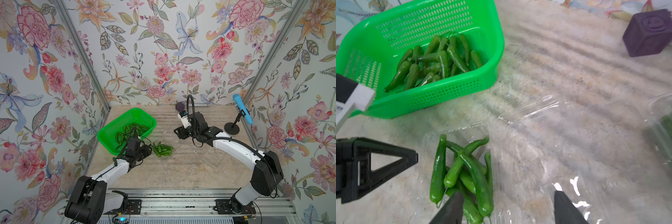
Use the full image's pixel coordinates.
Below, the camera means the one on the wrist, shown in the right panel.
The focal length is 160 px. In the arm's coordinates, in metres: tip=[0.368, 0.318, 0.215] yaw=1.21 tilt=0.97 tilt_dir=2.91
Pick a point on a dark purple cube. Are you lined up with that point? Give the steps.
Dark purple cube: pixel (648, 32)
Going straight down, the gripper lands at: (529, 203)
Error right in the picture ≈ 0.241 m
Error up in the picture ≈ 0.267 m
Picture right, in the arm's axes = (cos(yaw), sin(yaw)) = (cos(1.21), sin(1.21)) = (0.353, 0.936)
Picture up, in the arm's axes = (-sin(yaw), cos(yaw)) = (-0.936, 0.353)
Move = error right × picture right + error up × picture up = 0.241 × (0.353, 0.936) + 0.267 × (-0.936, 0.353) = (-0.165, 0.320) m
New position = tip + move = (0.368, 0.318) + (-0.165, 0.320) = (0.203, 0.638) m
Distance to move = √((-0.165)² + 0.320²) = 0.360 m
Lined up (within 0.02 m)? 0.360 ≥ 0.02, so no
